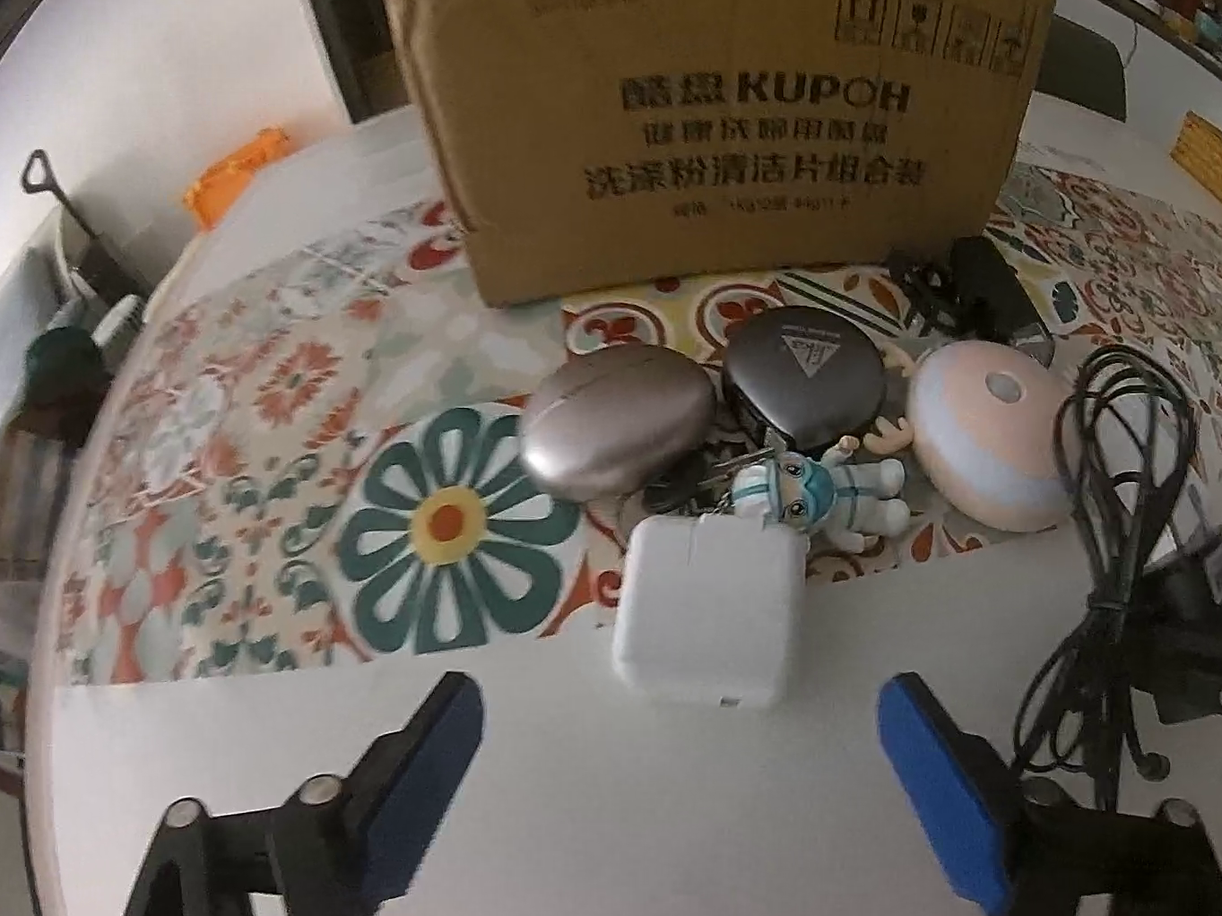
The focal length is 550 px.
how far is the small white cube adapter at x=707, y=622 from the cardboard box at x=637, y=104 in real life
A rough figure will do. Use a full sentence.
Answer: Measured in 3D, the distance from the cardboard box at x=637, y=104 to the small white cube adapter at x=707, y=622 is 0.16 metres.
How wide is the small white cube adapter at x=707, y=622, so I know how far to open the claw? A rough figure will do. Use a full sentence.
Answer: The estimated width of the small white cube adapter at x=707, y=622 is 0.04 metres.
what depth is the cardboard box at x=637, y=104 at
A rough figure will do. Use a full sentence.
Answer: From where the picture was taken, the cardboard box at x=637, y=104 is about 0.13 metres away.
